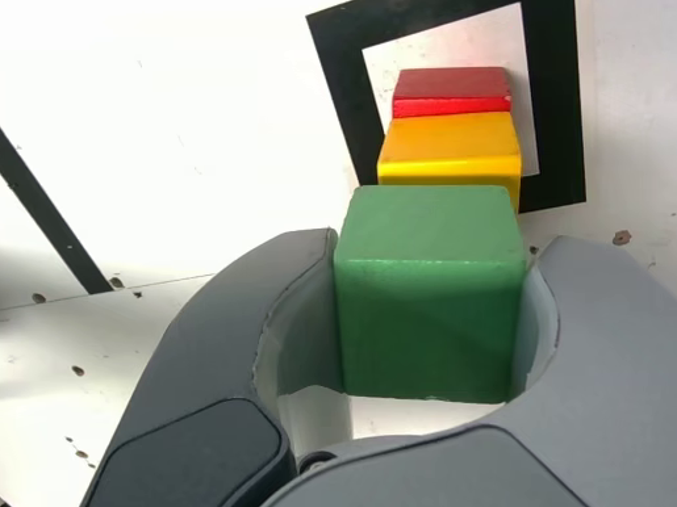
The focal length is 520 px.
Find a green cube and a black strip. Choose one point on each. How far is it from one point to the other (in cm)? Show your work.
Green cube: at (430, 258), depth: about 10.1 cm
Black strip: at (71, 251), depth: about 30.1 cm
Gap in the image plane: about 17.6 cm
Depth gap = 30.1 - 10.1 = 20.0 cm
Straight-line distance = sqrt(gap in the image plane^2 + depth gap^2) = sqrt(17.6^2 + 20.0^2) = 26.6 cm
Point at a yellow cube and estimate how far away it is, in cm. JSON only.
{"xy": [444, 149], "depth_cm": 14.9}
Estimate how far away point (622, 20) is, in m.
0.184
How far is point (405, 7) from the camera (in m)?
0.195
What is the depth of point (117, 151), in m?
0.255
